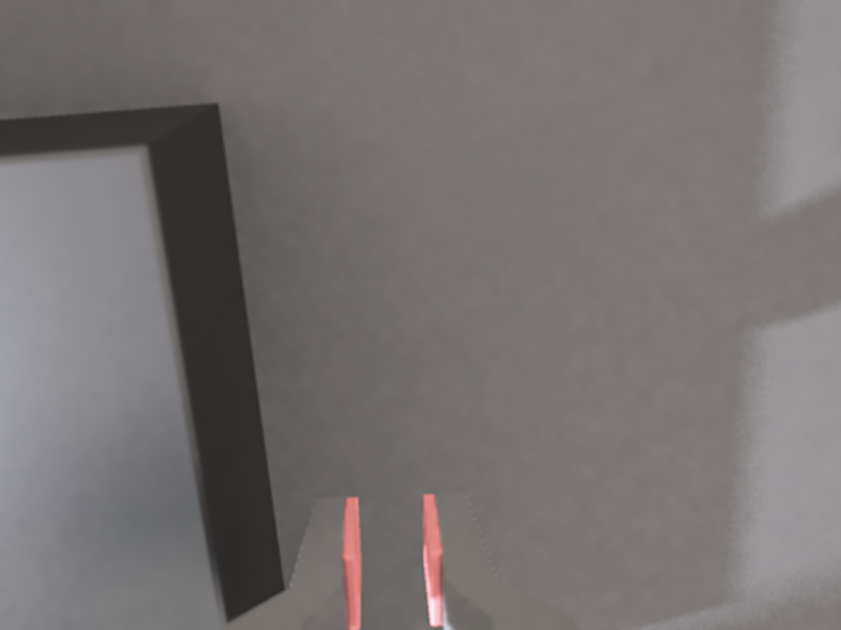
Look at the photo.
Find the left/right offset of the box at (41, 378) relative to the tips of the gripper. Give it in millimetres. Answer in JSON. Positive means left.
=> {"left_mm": 47}
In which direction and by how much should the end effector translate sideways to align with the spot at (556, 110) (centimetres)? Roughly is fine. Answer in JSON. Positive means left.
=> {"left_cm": -3}
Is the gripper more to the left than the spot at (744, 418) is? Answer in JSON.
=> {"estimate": true}
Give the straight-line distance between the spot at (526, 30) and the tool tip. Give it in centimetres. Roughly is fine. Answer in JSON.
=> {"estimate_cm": 9}
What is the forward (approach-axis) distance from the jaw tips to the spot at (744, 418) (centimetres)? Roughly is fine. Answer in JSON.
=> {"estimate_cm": 4}
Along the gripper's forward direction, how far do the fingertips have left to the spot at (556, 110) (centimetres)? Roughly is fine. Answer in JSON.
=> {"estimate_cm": 4}
